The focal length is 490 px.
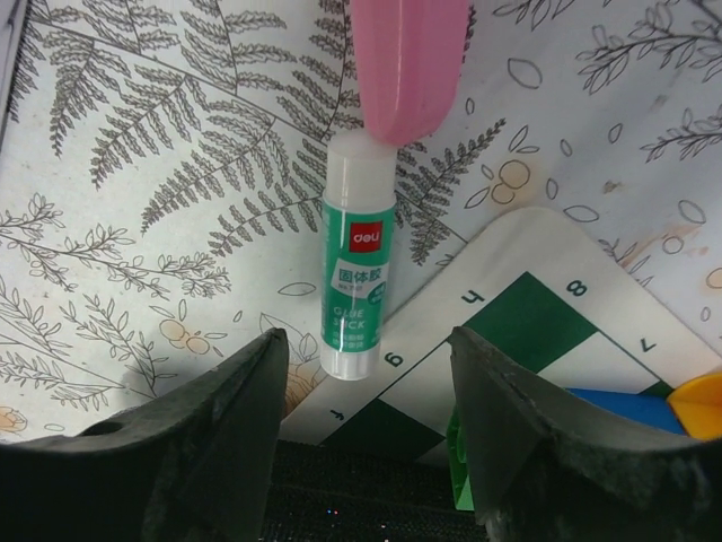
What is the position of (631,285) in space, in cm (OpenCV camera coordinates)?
(8.6, 0.5, 15.3)

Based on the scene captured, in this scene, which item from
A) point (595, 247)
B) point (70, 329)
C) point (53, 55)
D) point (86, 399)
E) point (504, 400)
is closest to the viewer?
point (504, 400)

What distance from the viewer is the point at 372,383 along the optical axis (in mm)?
182

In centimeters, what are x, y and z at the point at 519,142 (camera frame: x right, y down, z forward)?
(4.3, -3.5, 13.1)

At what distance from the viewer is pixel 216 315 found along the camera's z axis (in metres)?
0.17

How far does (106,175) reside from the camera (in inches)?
5.58

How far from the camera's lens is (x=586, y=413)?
0.08 metres

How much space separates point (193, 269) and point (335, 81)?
0.247 ft

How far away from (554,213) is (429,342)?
0.06 meters

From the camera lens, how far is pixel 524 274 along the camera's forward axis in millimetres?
152

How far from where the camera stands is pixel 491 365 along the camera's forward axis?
0.348 feet

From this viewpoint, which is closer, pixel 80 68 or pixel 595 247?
pixel 80 68

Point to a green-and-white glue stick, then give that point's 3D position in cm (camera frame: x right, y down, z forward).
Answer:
(357, 260), at (-0.1, -0.3, 13.1)

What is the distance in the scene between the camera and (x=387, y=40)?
0.10 metres

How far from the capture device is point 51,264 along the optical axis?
0.16 m

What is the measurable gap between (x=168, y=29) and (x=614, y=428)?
0.418 ft

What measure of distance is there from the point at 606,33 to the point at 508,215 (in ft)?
0.17

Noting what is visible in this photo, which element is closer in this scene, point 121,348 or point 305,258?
point 305,258
